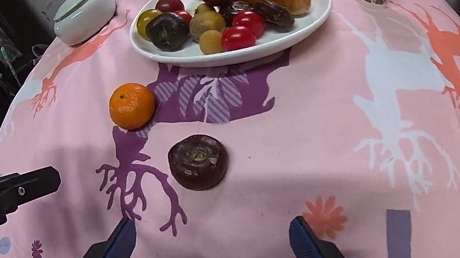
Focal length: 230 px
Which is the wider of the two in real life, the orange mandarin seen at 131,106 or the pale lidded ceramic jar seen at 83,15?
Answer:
pale lidded ceramic jar
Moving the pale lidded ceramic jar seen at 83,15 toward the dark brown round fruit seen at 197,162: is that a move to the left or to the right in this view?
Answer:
right
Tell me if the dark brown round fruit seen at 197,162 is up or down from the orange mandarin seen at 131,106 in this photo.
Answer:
down
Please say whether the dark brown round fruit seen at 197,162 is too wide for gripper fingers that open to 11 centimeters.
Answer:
no
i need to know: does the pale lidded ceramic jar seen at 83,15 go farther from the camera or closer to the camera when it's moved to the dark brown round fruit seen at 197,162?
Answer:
closer
